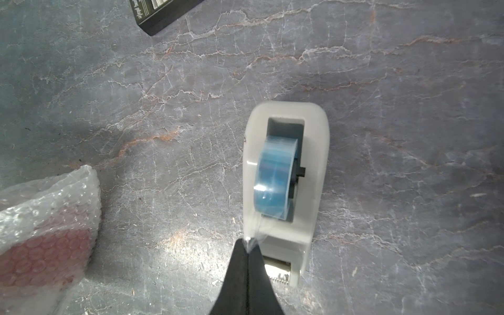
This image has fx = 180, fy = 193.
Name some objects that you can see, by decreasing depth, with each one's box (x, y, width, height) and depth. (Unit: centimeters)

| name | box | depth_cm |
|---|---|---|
| white tape dispenser | [243, 101, 86, 186] | 10.4 |
| blue tape roll | [254, 136, 43, 84] | 9.9 |

